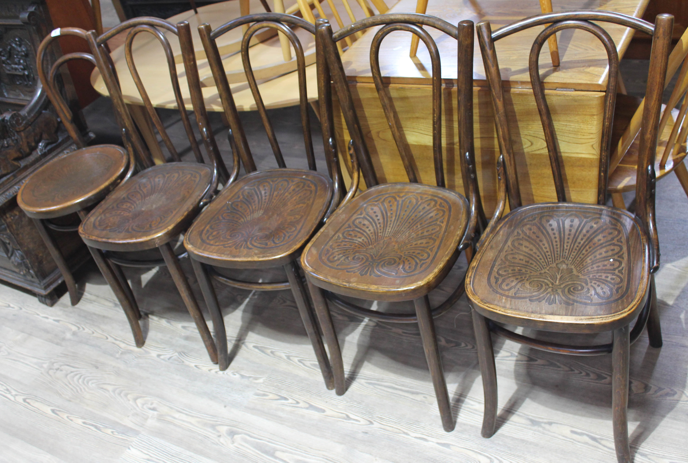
[INFO] the oval wooden chair seat @ (562, 269) size along longest axis: 0.4 m
[INFO] Distance (the chair leg @ (434, 360), the oval wooden chair seat @ (562, 269)): 0.4 m
[INFO] the chair leg @ (434, 360) z-depth: 1.9 m
[INFO] the oval wooden chair seat @ (562, 269) depth from viewpoint: 1.8 m
